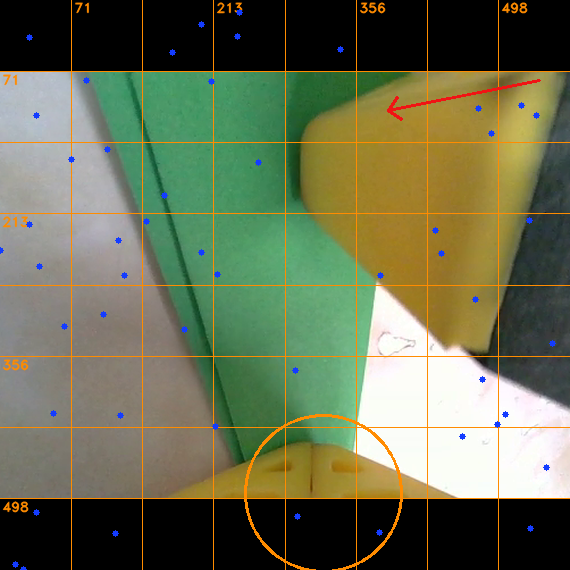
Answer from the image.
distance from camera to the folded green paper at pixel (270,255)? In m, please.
0.076
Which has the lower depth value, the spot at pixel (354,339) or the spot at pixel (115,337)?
spot at pixel (115,337)
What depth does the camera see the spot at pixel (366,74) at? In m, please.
0.078
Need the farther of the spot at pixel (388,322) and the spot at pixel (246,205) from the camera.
spot at pixel (388,322)
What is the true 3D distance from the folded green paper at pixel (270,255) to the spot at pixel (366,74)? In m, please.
0.036
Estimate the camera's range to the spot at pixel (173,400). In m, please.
0.075
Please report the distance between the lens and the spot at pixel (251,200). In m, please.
0.072
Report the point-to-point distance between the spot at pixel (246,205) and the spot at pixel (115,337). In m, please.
0.029
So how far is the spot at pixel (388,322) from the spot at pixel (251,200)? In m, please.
0.044
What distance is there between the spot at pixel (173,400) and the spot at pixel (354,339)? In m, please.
0.038
